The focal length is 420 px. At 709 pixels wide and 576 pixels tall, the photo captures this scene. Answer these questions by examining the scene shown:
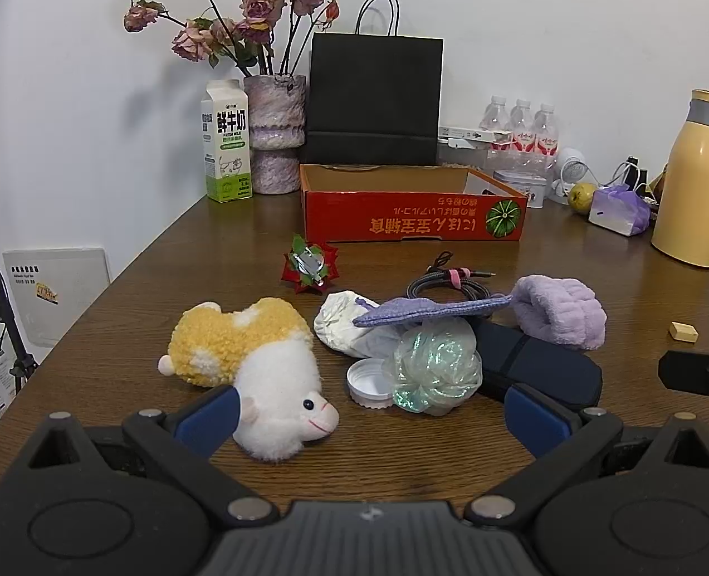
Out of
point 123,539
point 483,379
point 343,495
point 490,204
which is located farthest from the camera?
point 490,204

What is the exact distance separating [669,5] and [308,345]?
1270 mm

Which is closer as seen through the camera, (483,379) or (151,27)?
(483,379)

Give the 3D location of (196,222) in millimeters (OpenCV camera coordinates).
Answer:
(-263, -108, 651)

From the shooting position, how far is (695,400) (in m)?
0.263

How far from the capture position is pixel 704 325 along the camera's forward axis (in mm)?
376

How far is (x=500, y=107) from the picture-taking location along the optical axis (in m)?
0.830

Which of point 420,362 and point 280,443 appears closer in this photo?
point 280,443

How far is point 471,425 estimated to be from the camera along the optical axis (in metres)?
0.265

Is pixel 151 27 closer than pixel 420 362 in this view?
No

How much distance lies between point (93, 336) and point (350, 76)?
0.639 metres

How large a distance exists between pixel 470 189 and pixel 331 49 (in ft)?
1.261

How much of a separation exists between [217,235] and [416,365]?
432 millimetres

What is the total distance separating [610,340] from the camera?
14.05 inches

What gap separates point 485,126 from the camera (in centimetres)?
85.7

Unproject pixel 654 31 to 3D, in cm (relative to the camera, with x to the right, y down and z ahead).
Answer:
(78.9, -68.7, 72.9)

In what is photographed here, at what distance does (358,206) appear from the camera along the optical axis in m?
0.546

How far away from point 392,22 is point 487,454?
0.860 meters

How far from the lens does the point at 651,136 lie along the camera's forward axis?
2.833ft

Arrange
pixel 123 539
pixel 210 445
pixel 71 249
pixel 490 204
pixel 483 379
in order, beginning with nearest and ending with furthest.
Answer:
1. pixel 123 539
2. pixel 210 445
3. pixel 483 379
4. pixel 490 204
5. pixel 71 249

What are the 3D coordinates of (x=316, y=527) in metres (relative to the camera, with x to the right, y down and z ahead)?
(-0.006, 0.036, 0.055)

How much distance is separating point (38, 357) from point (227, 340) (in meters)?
1.336

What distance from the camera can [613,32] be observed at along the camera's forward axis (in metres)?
0.747
